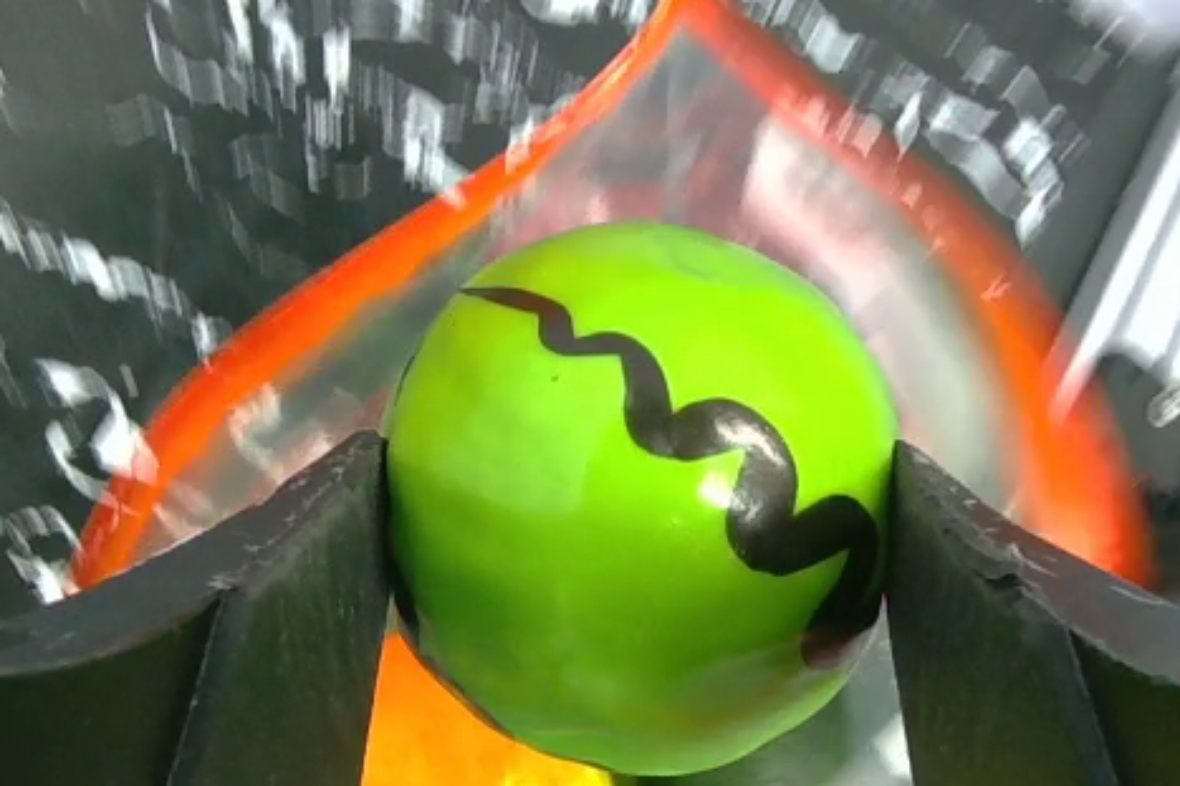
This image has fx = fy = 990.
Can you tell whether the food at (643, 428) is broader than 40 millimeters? yes
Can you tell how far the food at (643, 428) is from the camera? around 122 millimeters
